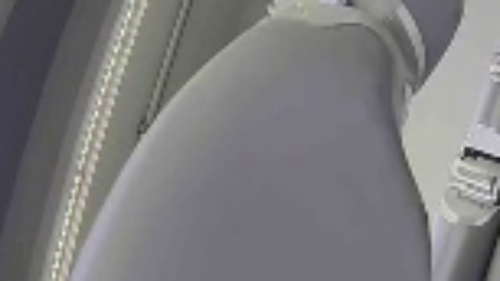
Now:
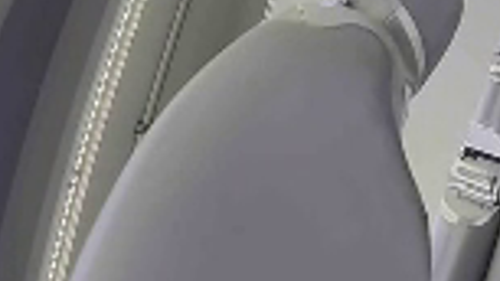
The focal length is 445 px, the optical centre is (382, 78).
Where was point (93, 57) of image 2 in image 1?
[95, 57]
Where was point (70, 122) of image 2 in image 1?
[72, 122]
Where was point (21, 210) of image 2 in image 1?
[23, 211]
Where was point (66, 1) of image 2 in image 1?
[68, 2]
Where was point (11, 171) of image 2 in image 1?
[14, 171]
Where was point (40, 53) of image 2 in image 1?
[43, 54]
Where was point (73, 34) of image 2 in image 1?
[75, 34]
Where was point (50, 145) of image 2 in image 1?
[53, 145]
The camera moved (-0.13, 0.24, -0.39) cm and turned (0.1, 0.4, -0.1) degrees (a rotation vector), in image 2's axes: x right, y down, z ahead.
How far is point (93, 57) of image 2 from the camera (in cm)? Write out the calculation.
Same point in image 1: (95, 57)
Lens distortion: too large to triangulate
Depth by eye: about 133.7 cm
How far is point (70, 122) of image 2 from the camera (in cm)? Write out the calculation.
Same point in image 1: (72, 122)
Lens distortion: too large to triangulate
Depth by eye: about 129.0 cm
